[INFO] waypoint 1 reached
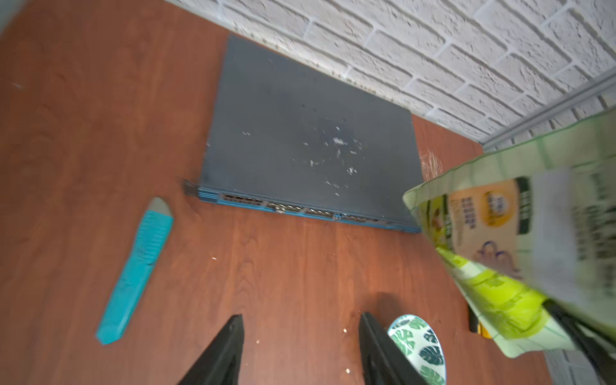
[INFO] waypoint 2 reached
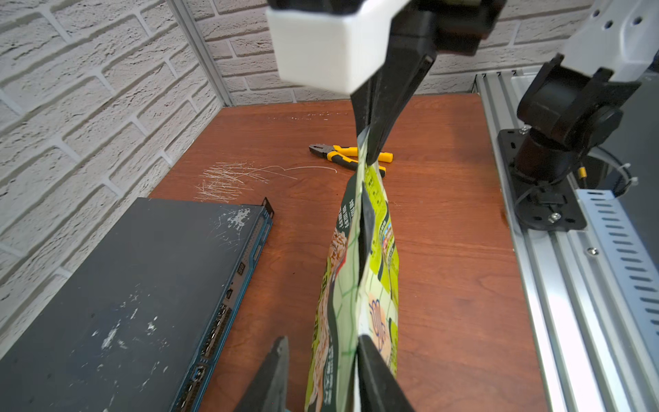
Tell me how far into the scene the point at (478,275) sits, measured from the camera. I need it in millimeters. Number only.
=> 301
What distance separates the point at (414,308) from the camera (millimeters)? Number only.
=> 292
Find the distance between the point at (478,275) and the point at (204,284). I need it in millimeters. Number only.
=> 365
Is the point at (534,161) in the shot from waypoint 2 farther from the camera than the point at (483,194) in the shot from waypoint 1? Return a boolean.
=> true
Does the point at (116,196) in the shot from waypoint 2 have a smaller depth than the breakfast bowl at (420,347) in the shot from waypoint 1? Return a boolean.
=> false
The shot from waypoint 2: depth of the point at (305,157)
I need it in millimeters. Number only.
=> 506
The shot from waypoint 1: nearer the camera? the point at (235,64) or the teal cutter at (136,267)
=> teal cutter at (136,267)
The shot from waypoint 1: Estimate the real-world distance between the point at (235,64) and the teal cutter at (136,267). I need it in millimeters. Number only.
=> 323
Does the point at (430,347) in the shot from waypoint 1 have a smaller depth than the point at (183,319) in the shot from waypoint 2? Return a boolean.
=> false
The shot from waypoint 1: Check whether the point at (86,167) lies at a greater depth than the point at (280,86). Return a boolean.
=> false
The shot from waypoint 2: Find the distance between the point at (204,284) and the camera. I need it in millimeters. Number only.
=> 315
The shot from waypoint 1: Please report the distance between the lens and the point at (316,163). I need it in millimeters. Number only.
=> 372
